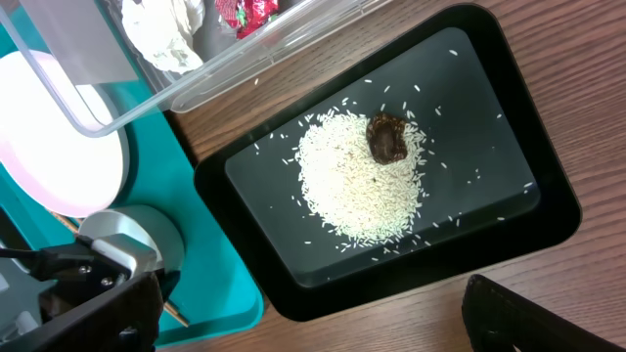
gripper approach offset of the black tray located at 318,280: 0.192 m
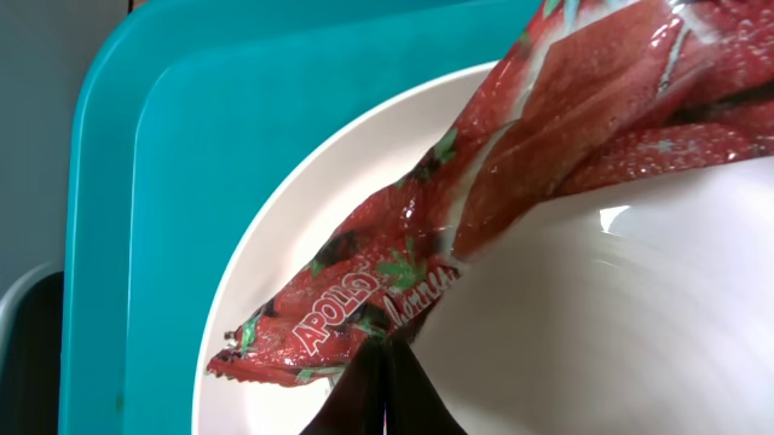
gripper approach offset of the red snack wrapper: 0.010 m
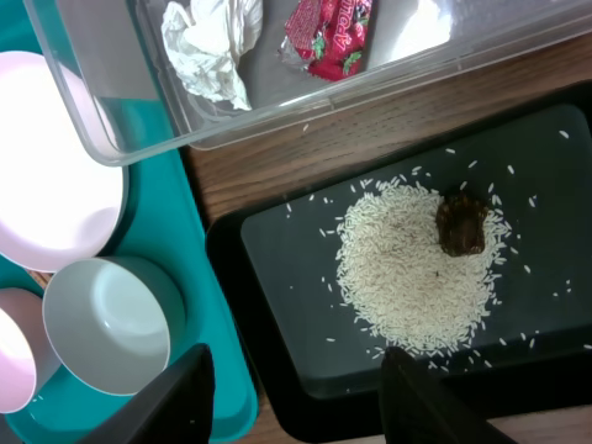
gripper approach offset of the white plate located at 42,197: 0.264 m
